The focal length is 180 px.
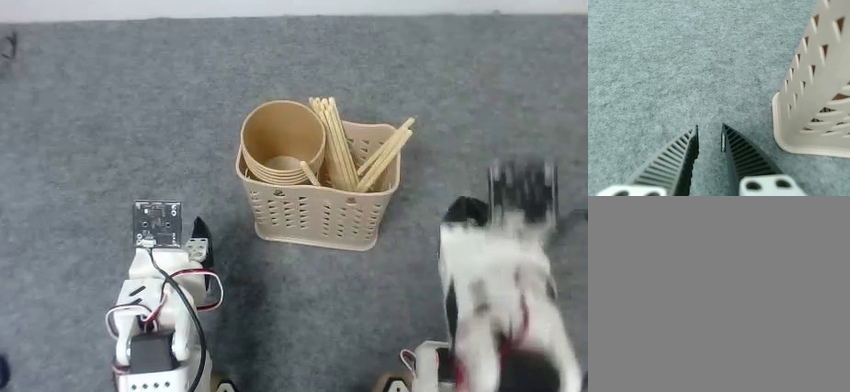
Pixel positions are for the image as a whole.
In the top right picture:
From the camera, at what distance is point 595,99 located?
22.2 centimetres

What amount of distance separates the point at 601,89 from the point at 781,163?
8.78 inches

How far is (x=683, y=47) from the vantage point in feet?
0.851

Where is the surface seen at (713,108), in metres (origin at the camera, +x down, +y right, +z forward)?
(0.012, -0.006, 0.215)

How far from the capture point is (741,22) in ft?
0.964

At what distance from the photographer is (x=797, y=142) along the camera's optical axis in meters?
0.182

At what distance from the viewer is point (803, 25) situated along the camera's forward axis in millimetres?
297

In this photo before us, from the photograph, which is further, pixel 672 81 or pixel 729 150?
pixel 672 81

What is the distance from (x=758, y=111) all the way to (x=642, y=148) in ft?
0.433

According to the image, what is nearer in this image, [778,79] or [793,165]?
[793,165]

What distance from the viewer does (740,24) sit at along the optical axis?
0.291 metres

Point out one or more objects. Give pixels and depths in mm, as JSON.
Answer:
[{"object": "beige plastic basket", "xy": [784, 137], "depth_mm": 189}]

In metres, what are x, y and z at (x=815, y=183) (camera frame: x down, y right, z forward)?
(0.080, 0.090, 0.172)

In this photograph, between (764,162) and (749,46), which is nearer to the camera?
(764,162)

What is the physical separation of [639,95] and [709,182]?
0.129 m

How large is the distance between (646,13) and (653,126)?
0.670ft

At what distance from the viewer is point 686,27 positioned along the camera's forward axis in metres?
0.281

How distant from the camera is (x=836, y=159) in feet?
0.605
